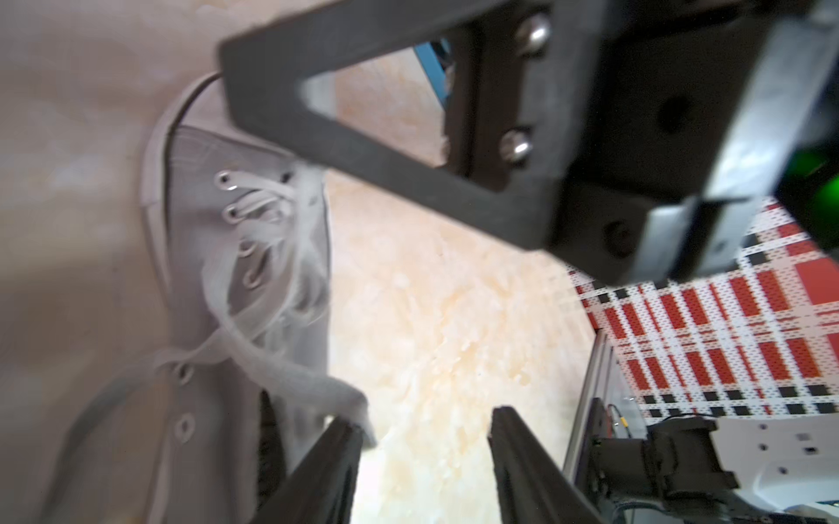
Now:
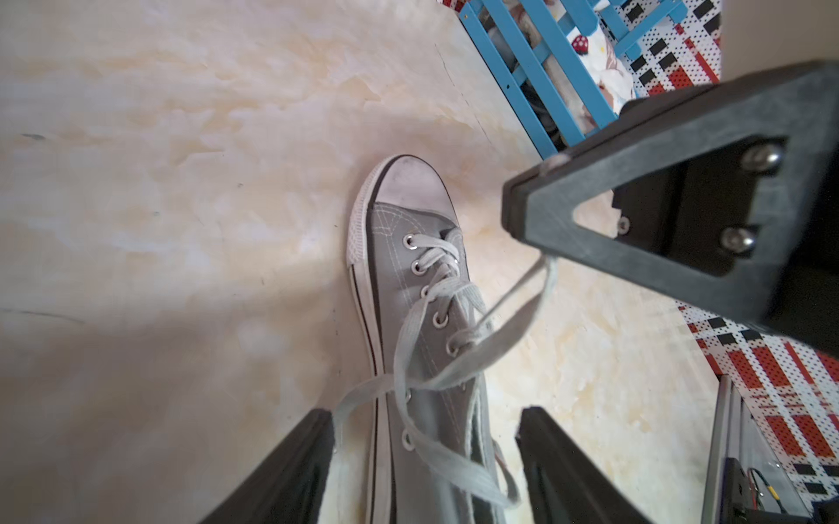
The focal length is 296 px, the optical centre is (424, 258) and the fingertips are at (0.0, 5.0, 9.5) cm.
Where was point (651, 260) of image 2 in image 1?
[421, 171]
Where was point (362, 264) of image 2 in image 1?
[155, 207]
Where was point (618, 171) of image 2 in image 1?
[358, 30]
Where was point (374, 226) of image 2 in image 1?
[173, 156]
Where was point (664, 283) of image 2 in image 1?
[437, 200]
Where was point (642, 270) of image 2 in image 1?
[410, 183]
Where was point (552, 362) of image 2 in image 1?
[435, 324]
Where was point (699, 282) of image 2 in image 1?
[476, 200]
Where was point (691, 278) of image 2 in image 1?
[466, 195]
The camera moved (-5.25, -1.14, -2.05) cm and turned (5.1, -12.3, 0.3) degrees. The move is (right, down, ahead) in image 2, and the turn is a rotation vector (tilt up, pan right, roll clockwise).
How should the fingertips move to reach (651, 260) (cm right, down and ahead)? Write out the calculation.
Match in image 1: (421, 171)
Lens distortion: small
Without the rotation = (421, 171) rotated by (-5.1, 12.3, -0.3) degrees = (484, 197)
Disparity in x = 484 - 651 = -167 px
Pixels from centre = 484 - 424 = 60 px
Depth = (focal length * move right - pixels from centre * move ahead) / disparity = (296 * (-5.25) - 60 * (-2.05)) / (-167) = (-1554 - (-123)) / (-167) = -1431 / (-167) = 8.6 cm
Right of the camera = (x - centre x) * depth / focal length = (651 - 424) * 8.6 / 296 = 6.6 cm
Down from the camera = (y - centre y) * depth / focal length = (260 - 258) * 8.6 / 296 = 0.1 cm
Offset = (right, down, depth) - fingertips = (6.6, 0.1, 8.6) - (0.0, 5.0, 9.5) = (6.6, -4.9, -0.9) cm
Between the fingers? no
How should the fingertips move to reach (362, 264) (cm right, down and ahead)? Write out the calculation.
Match in image 1: (155, 207)
Lens distortion: small
Without the rotation = (155, 207) rotated by (-5.1, 12.3, -0.3) degrees = (255, 240)
Disparity in x = 255 - 362 = -107 px
Pixels from centre = 255 - 424 = -169 px
Depth = (focal length * move right - pixels from centre * move ahead) / disparity = (296 * (-5.25) - (-169) * (-2.05)) / (-107) = (-1554 - 346.45) / (-107) = -1900.45 / (-107) = 17.8 cm
Right of the camera = (x - centre x) * depth / focal length = (362 - 424) * 17.8 / 296 = -3.7 cm
Down from the camera = (y - centre y) * depth / focal length = (264 - 258) * 17.8 / 296 = 0.4 cm
Offset = (right, down, depth) - fingertips = (-3.7, 0.4, 17.8) - (0.0, 5.0, 9.5) = (-3.7, -4.6, 8.3) cm
Between the fingers? no
